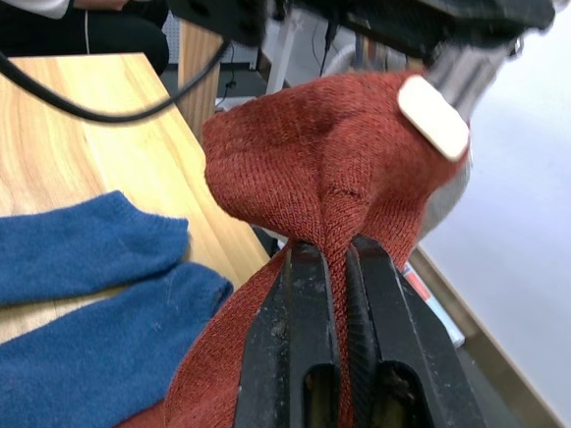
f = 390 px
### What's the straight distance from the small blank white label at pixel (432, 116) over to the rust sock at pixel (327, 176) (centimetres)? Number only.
3.5

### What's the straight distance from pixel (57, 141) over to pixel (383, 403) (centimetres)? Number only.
39.0

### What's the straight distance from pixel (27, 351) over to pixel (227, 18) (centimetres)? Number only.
22.7

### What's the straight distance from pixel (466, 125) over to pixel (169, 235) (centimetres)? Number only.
24.5

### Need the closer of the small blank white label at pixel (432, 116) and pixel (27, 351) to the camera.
small blank white label at pixel (432, 116)

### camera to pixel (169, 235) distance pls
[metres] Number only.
0.304

